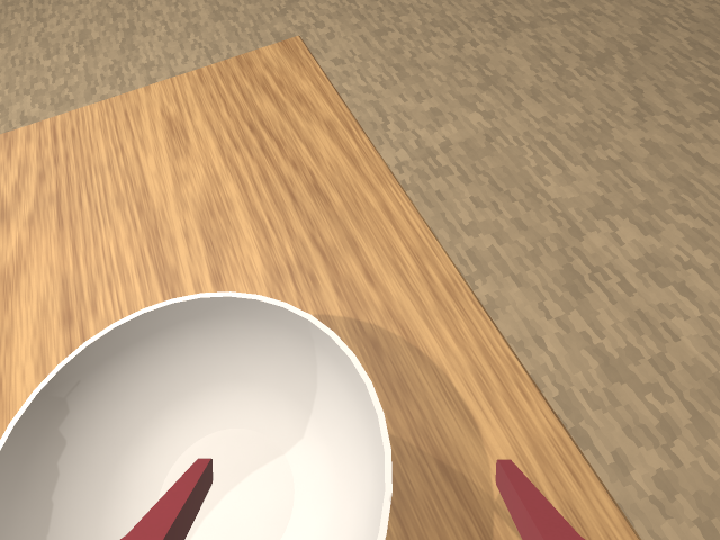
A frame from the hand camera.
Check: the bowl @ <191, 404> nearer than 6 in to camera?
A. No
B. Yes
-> A
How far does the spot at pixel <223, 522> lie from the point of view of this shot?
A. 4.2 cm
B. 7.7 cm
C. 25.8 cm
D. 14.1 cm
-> C
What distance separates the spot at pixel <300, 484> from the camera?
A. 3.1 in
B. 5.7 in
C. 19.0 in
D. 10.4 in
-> D
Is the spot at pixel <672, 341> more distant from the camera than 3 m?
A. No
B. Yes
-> A
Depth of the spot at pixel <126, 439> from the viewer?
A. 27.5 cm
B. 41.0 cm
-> A
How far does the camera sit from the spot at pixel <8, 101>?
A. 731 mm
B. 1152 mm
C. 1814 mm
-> C
